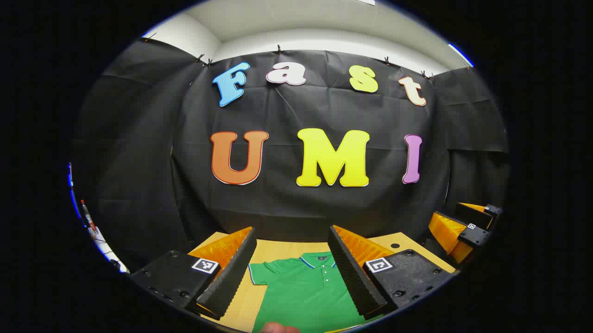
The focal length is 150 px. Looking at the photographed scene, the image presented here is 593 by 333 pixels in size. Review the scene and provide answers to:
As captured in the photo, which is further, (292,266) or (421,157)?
(421,157)

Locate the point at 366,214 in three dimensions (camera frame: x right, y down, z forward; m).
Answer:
(0.350, 0.252, 0.634)

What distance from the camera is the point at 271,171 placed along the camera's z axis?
0.658 m

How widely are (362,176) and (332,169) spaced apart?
15.2 cm

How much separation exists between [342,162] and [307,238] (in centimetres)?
44.7

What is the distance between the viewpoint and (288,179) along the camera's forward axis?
65.5 cm

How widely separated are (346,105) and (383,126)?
0.230 meters

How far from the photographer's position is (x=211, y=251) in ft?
0.271

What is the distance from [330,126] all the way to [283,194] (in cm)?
41.8

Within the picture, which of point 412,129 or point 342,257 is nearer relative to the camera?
point 342,257

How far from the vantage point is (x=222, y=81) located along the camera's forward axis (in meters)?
0.672

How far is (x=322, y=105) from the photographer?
659 mm

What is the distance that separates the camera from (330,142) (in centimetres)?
64.8

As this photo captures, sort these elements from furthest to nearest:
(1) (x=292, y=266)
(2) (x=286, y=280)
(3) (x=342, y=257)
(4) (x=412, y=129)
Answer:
1. (4) (x=412, y=129)
2. (1) (x=292, y=266)
3. (2) (x=286, y=280)
4. (3) (x=342, y=257)

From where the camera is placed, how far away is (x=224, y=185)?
0.651 meters

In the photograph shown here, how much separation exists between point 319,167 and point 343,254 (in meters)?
0.569

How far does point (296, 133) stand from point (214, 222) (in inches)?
26.45

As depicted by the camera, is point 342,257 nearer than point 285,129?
Yes

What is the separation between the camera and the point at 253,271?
39.4cm

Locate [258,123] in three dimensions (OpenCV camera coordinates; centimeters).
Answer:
(-17.5, -25.2, 66.9)

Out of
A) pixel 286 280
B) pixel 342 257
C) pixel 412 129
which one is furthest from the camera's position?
pixel 412 129

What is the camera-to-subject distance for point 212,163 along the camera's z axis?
2.145ft

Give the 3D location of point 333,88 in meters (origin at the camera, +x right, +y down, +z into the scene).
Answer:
(0.204, -0.488, 0.664)
